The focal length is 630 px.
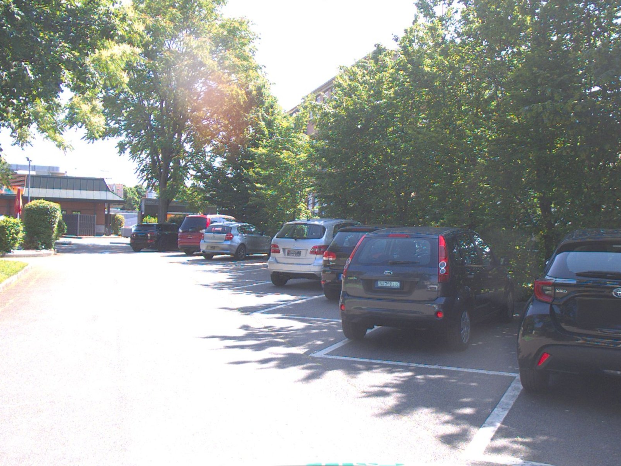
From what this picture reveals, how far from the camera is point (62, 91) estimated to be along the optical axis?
13.7 meters

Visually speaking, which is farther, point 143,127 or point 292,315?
point 143,127

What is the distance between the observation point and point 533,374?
5.63 metres

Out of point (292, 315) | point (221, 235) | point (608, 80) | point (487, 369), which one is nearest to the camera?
point (487, 369)

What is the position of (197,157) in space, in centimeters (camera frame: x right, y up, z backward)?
(-689, 443, -3841)

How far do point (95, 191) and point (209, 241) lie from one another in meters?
39.5

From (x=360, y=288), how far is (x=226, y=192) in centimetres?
2779

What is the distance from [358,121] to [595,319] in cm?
1270

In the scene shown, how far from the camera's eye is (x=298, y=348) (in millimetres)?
7972

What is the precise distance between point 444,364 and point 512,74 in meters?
5.57

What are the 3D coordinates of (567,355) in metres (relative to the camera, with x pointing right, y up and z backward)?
(2.22, -1.01, -5.39)

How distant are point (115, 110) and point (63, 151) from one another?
1766 centimetres

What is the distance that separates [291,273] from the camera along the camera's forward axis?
14.7 meters

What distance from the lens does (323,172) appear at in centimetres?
2210

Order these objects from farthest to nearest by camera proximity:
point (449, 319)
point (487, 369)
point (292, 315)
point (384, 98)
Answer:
point (384, 98), point (292, 315), point (449, 319), point (487, 369)

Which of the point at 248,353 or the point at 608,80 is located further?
the point at 608,80

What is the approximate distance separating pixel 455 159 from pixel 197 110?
87.4 ft

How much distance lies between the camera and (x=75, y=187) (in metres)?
60.0

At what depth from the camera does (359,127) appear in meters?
16.8

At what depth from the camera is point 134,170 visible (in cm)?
3965

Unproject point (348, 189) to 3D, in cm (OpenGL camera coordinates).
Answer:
(116, 127, -1910)

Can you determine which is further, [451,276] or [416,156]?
[416,156]

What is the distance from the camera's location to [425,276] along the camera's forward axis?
294 inches
